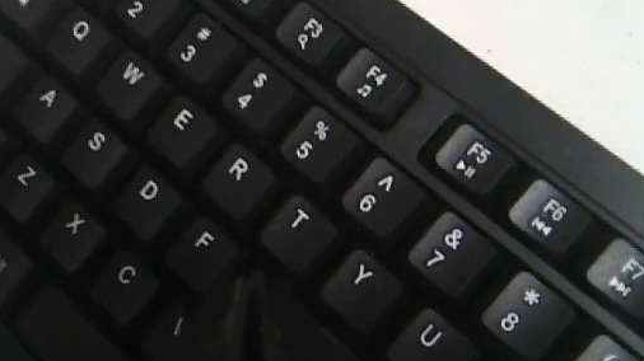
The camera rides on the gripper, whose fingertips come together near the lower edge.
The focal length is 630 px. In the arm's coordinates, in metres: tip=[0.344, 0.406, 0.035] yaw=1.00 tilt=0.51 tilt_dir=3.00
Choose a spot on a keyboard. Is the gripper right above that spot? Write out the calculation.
Keyboard: at (150, 106)
Spot straight below the gripper: (272, 333)
Error right in the image ≈ -0.032 m
Error up in the image ≈ 0.055 m
Image right, in the arm's axes = (cos(yaw), sin(yaw)) = (cos(1.00), sin(1.00)) = (0.540, 0.841)
Image up, in the arm's axes = (-sin(yaw), cos(yaw)) = (-0.841, 0.540)
Move = error right × image right + error up × image up = -0.032 × (0.540, 0.841) + 0.055 × (-0.841, 0.540) = (-0.064, 0.003) m
Target = tip + move = (0.344, 0.406) + (-0.064, 0.003) = (0.280, 0.409) m
Distance to move = √((-0.064)² + 0.003²) = 0.064 m
Lined up (within 0.02 m)? 0.064 ≥ 0.02, so no
